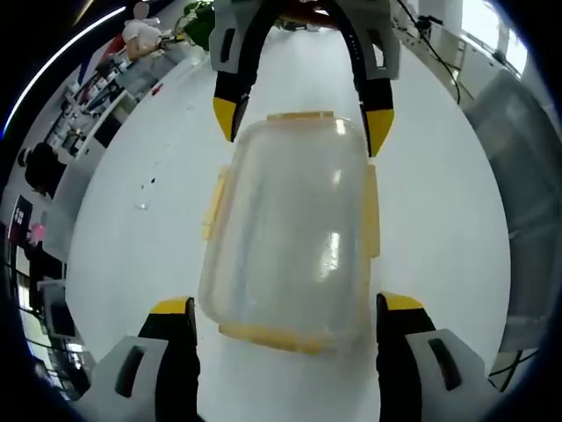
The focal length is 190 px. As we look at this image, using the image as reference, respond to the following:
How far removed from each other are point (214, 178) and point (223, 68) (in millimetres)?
166

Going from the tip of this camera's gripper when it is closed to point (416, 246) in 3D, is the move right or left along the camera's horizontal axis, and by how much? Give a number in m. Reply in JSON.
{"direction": "right", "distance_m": 0.136}

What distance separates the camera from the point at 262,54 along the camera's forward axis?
0.42 meters

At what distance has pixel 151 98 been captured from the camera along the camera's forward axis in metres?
0.54

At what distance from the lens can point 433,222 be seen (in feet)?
0.52

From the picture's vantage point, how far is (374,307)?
142 millimetres

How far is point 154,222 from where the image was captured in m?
0.24

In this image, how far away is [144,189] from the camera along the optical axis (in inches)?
11.04

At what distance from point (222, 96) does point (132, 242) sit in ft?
0.95

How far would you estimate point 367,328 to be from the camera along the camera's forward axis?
136 millimetres

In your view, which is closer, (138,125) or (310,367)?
(310,367)

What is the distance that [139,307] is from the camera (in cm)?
19.1

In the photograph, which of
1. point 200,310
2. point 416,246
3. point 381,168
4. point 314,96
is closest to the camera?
point 416,246

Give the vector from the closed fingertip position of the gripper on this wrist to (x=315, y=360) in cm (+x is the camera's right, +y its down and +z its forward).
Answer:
(3.1, 8.9, 0.9)

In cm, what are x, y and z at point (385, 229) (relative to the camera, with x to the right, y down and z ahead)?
(10.1, 1.7, 16.9)

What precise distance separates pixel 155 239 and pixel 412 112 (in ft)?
1.47

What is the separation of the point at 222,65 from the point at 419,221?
22.7cm

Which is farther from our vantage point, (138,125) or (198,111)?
(138,125)

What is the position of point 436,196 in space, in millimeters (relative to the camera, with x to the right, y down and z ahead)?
(178, -18, 166)

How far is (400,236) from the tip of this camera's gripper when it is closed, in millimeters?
128

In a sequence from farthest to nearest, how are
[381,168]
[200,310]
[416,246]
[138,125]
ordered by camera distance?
[138,125]
[381,168]
[200,310]
[416,246]

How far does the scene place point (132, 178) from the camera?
1.023ft

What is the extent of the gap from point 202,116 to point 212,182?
0.19 m

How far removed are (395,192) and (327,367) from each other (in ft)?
0.64

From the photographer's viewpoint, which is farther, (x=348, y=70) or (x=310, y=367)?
(x=348, y=70)

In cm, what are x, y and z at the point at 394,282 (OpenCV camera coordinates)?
(10.4, 6.7, 14.8)

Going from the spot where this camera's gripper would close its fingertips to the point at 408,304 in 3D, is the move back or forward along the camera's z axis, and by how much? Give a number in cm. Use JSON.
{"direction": "back", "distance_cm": 5.1}
